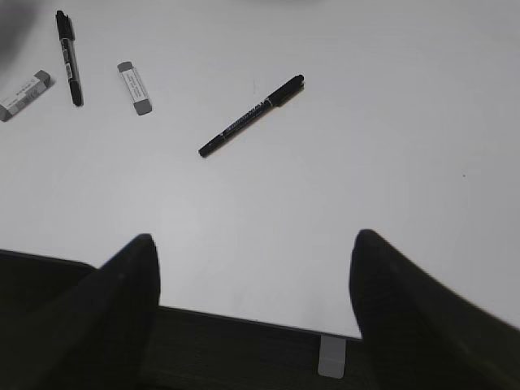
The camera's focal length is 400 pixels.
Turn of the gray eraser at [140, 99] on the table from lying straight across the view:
64°
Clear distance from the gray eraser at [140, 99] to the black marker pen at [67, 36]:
4 cm
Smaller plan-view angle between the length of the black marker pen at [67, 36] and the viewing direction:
19°
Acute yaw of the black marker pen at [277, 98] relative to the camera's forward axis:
48°
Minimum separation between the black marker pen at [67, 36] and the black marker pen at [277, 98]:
13 cm
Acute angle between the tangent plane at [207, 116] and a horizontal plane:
0°
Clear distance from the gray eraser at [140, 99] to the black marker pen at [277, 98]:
7 cm
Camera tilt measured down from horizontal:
64°
